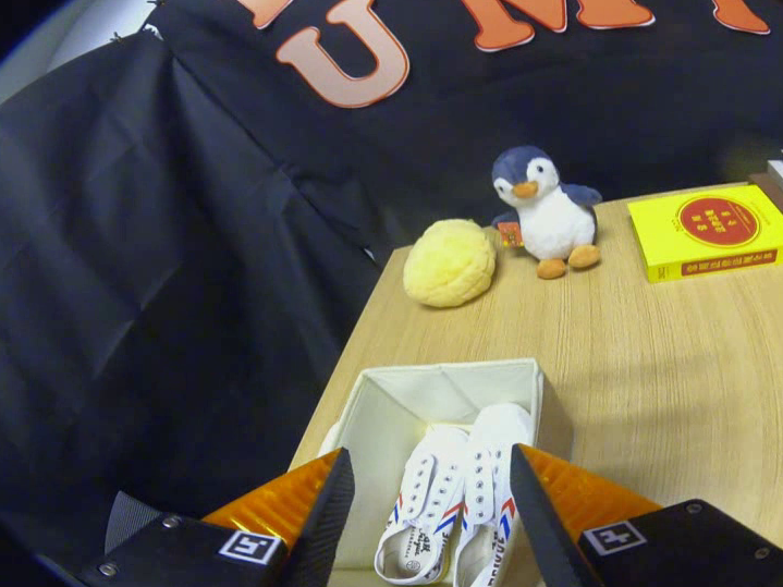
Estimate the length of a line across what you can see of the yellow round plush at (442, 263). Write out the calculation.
Real span ≈ 14.8 cm
Opposite edges: (405, 263), (494, 263)
Span in the image = 494 - 405 = 89 px
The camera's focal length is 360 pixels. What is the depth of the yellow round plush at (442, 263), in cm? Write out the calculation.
Depth = focal length × real span / span in the image = 360 × 14.8 / 89 = 59.9 cm
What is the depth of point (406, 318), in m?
0.670
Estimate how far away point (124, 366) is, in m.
0.645
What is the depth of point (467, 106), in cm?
64.3
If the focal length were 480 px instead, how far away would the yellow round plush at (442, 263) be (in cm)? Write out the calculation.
Depth = focal length × real span / span in the image = 480 × 14.8 / 89 = 79.8 cm
